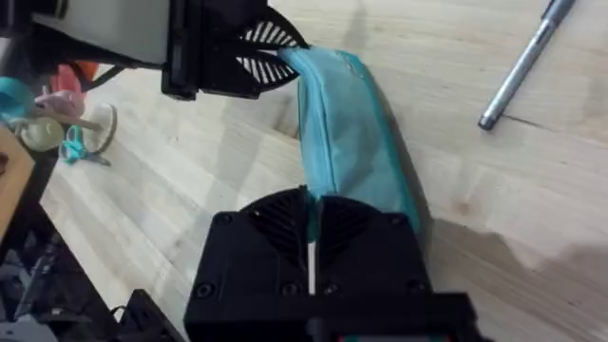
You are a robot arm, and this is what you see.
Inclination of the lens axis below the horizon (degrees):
54
